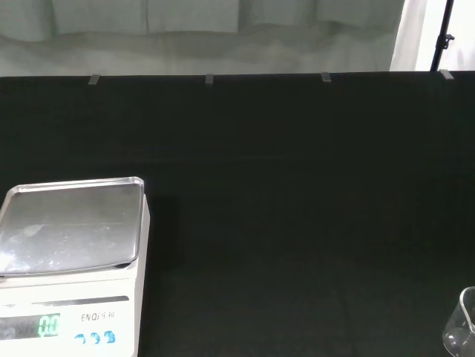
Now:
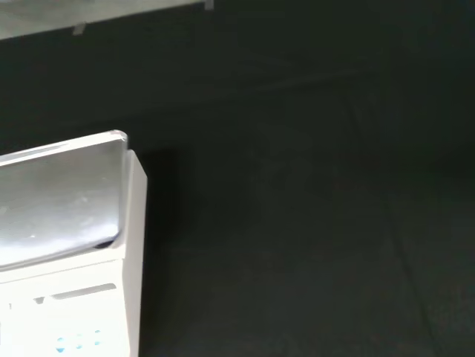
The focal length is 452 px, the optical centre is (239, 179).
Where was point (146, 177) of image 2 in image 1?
[150, 217]
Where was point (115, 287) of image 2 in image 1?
[128, 299]
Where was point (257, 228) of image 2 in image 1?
[237, 269]
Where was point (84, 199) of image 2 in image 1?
[108, 228]
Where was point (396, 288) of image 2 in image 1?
[338, 326]
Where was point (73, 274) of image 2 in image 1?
[95, 286]
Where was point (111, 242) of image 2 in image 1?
[128, 264]
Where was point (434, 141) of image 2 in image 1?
[377, 220]
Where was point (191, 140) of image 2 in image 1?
[188, 191]
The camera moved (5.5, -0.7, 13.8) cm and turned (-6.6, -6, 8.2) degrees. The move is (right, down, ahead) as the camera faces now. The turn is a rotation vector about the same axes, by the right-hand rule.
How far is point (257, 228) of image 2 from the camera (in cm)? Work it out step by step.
Match in image 1: (237, 269)
Lens distortion: small
Corrected for the turn = (237, 269) rotated by (6.6, 6, -8.2) degrees = (293, 212)
Parallax in x = 293 − 257 = 36 px
Pixels from centre = 293 − 239 = 54 px
Depth = (focal length × move right − pixels from centre × move ahead) ÷ parallax = (452 × 5.5 − 54 × 13.8) ÷ 36 = (2486 − 745.2) ÷ 36 = 1740.8 ÷ 36 = 48.4 cm
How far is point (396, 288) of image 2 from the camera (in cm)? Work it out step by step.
Match in image 1: (338, 326)
Lens distortion: small
Corrected for the turn = (338, 326) rotated by (6.6, 6, -8.2) degrees = (402, 255)
Parallax in y = 255 − 288 = -33 px
Pixels from centre = 255 − 179 = 76 px
Depth = (focal length × move down − pixels from centre × move ahead) ÷ parallax = (452 × (-0.7) − 76 × 13.8) ÷ (-33) = (-316.4 − 1048.8) ÷ (-33) = -1365.2 ÷ (-33) = 41.4 cm
